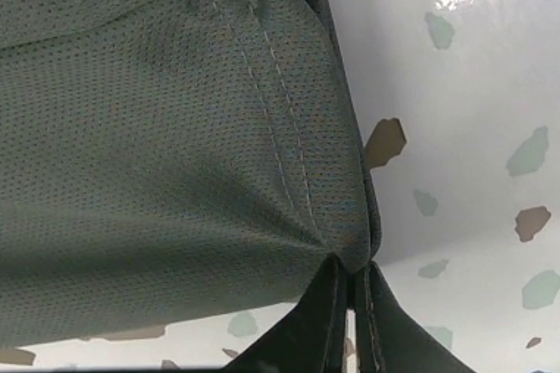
Operator: How far are you from the grey cloth located at (118, 146)? Measure from the fingertips.
Robot: 65 mm
